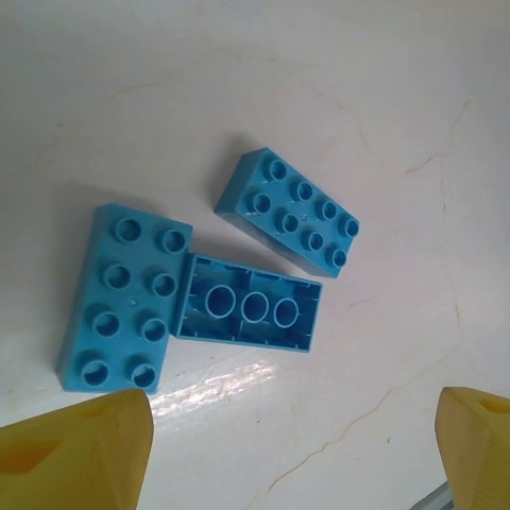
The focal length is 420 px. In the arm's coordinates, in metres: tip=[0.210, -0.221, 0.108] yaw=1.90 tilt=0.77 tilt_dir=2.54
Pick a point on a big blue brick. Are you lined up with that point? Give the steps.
Big blue brick: pixel (268, 199)
Where the gripper would land if lowered vertically: (168, 348)
Offset right in the picture: about 0.040 m
Offset up in the picture: about 0.056 m
Picture right, in the arm's axes = (cos(yaw), sin(yaw)) = (cos(1.90), sin(1.90)) = (-0.323, 0.946)
Picture up, in the arm's axes = (-sin(yaw), cos(yaw)) = (-0.946, -0.323)
Move = offset right * picture right + offset up * picture up = 0.040 * (-0.323, 0.946) + 0.056 * (-0.946, -0.323) = (-0.066, 0.020) m
Target = tip + move = (0.210, -0.221) + (-0.066, 0.020) = (0.144, -0.201) m
Length of the move = sqrt((-0.066)^2 + 0.020^2) = 0.069 m
Lined up (within 0.02 m)? 0.069 >= 0.02, so no
